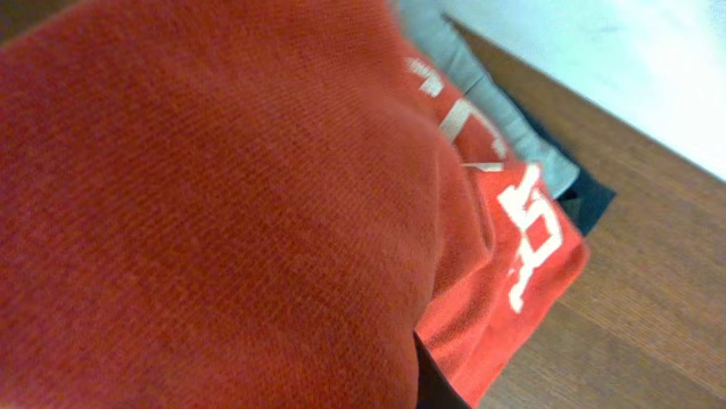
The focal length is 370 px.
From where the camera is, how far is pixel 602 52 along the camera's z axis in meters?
0.244

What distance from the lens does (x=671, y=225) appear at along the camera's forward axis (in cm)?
28.7

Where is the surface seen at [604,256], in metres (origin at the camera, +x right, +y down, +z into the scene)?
(0.187, 0.040, 0.283)

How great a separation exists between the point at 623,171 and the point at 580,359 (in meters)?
0.149

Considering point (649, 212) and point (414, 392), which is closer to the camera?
point (414, 392)

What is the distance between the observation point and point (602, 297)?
281 millimetres

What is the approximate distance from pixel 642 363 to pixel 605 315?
46 millimetres

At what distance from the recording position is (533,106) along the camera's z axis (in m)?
0.288

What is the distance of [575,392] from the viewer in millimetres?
275

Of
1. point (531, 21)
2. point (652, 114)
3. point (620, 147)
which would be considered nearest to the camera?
point (531, 21)

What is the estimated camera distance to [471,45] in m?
0.288

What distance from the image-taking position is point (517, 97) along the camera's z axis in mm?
288

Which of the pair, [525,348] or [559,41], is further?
[525,348]

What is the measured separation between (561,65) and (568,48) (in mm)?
19

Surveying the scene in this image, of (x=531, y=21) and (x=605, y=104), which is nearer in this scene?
(x=531, y=21)

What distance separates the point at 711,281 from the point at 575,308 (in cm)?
11.2

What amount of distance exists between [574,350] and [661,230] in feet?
0.383

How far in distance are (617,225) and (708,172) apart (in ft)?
0.286

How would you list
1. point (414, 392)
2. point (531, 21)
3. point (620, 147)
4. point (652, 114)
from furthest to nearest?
point (620, 147) → point (652, 114) → point (531, 21) → point (414, 392)

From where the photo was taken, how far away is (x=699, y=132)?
0.854 feet

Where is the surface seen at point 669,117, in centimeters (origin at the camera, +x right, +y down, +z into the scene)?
(22.0, -6.2, 26.2)

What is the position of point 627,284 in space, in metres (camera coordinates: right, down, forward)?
(0.204, 0.062, 0.282)

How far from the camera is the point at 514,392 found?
10.77 inches
